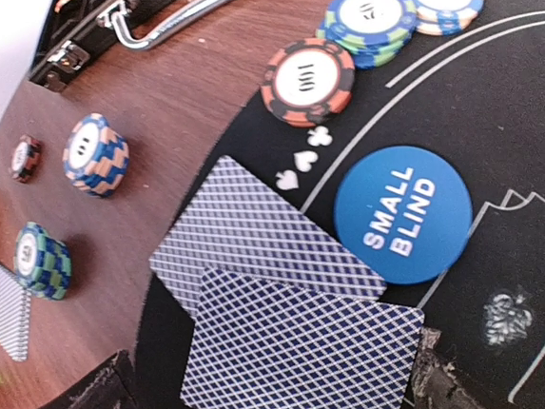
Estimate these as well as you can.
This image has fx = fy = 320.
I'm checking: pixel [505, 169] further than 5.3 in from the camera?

no

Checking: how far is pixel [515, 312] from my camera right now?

That's 0.084 m.

